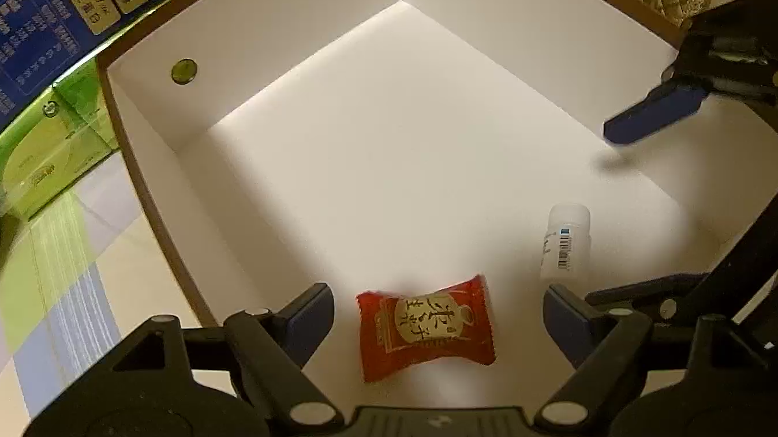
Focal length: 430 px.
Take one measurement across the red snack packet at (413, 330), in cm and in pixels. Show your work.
Actual size ~ 7.0 cm
Opposite edges: (360, 338), (489, 319)
Size in the image = sqrt((489 - 360)**2 + (338 - 319)**2) = 130 px
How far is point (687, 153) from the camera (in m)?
0.23
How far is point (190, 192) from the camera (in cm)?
27.1
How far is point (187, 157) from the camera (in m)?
0.30
